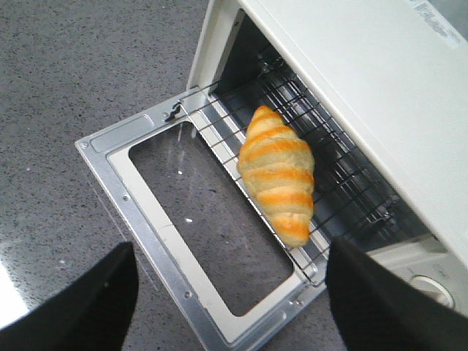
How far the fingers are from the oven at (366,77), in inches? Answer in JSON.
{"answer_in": 10.0}
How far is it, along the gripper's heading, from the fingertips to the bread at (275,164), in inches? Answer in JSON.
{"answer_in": 9.1}
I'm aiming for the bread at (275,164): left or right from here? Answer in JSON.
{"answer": "right"}
